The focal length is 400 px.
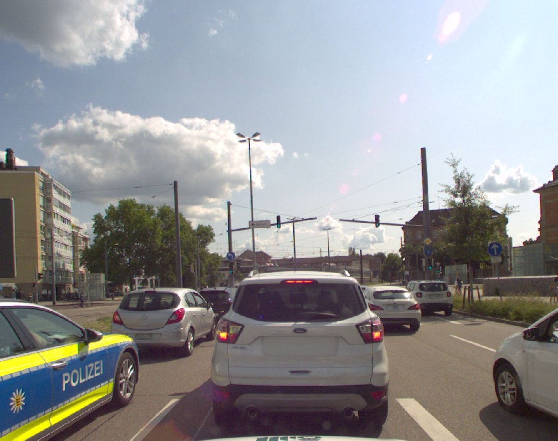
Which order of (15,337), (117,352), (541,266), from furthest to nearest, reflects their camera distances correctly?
(541,266), (117,352), (15,337)

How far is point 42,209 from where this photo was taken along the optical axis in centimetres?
7614

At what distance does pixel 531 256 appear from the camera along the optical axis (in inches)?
1465

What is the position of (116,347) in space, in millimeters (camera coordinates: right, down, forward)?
(-1918, 1482, 4626)

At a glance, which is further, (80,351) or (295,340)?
(80,351)

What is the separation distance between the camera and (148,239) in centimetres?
7841

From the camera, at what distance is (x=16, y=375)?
295 centimetres

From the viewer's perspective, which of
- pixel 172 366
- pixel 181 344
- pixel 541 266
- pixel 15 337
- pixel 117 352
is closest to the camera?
pixel 15 337

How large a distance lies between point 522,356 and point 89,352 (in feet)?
15.4

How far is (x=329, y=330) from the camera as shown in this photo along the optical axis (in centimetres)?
360

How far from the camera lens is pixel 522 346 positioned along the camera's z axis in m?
4.30

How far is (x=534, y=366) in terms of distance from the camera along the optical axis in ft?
13.2

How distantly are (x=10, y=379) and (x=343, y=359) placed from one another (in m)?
2.67

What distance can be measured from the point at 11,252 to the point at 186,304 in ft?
11.7

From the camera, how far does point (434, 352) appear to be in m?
8.55

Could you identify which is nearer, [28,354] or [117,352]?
[28,354]

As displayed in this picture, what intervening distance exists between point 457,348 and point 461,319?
778 cm

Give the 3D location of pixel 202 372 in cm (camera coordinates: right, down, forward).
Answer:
(-136, 263, 683)

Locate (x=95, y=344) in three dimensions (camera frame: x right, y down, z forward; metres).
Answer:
(-2.01, 1.34, 4.28)

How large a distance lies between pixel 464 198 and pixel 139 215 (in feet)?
225

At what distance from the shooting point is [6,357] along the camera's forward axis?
123 inches

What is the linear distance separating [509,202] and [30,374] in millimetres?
20718

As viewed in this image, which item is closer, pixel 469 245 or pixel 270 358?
pixel 270 358
